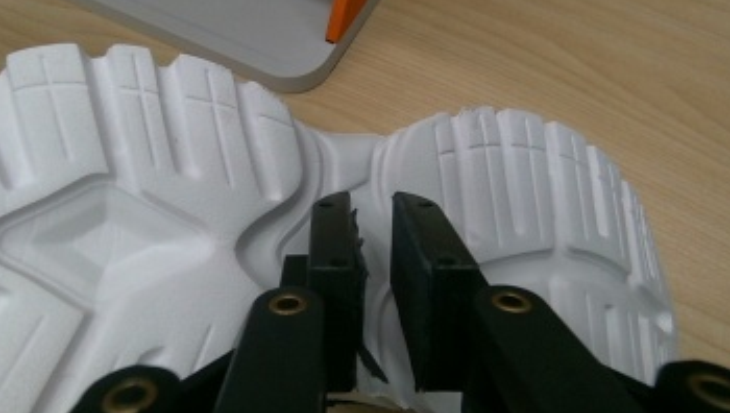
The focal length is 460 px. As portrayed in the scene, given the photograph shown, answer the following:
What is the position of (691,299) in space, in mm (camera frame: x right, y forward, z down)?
(133, 195, 38)

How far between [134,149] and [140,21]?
18.8cm

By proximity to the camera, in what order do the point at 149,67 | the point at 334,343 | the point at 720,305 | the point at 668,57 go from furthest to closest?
the point at 668,57, the point at 720,305, the point at 149,67, the point at 334,343

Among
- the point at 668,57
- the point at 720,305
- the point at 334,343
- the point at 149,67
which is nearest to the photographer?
the point at 334,343

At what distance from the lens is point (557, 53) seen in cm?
24.3

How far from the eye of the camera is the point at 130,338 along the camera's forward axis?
0.289 feet

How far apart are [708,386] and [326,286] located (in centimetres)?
5.1

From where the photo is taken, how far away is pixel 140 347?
8.8cm

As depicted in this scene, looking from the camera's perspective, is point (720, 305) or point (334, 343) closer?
point (334, 343)

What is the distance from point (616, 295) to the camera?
12.0cm

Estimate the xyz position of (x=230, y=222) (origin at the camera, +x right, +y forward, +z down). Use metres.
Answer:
(-0.030, 0.099, 0.003)

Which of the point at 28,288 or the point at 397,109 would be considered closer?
the point at 28,288

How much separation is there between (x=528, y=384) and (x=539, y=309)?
0.054 ft

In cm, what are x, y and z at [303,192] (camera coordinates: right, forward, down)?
(-1.6, 11.5, -0.3)

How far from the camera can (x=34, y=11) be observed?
25.0 cm

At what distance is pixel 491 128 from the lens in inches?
5.57

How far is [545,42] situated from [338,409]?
0.208 meters

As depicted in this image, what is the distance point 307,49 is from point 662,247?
0.186m

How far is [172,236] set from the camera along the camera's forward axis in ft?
0.314

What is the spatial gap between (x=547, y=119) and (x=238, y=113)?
16.8 centimetres

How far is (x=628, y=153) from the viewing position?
0.221 metres

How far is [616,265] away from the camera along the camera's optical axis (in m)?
0.121

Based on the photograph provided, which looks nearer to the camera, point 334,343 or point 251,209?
point 334,343
